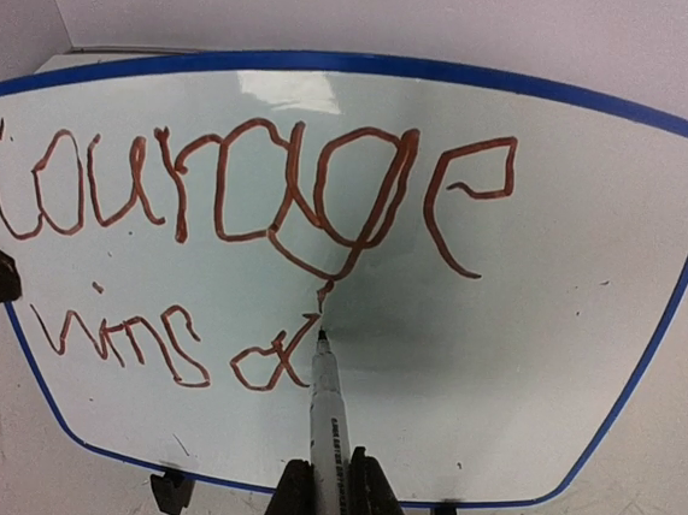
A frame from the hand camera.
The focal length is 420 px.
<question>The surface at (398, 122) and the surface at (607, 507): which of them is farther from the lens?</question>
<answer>The surface at (607, 507)</answer>
